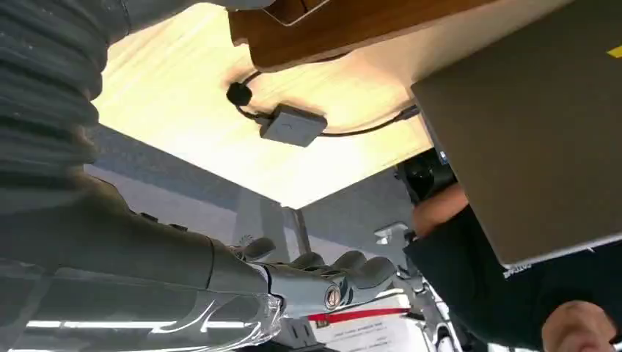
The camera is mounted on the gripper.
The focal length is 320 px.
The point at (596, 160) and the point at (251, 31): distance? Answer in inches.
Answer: About 9.0 in
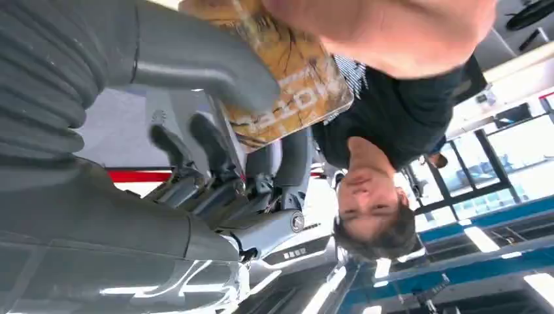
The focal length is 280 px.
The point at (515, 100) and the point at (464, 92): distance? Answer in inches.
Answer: About 75.5 in
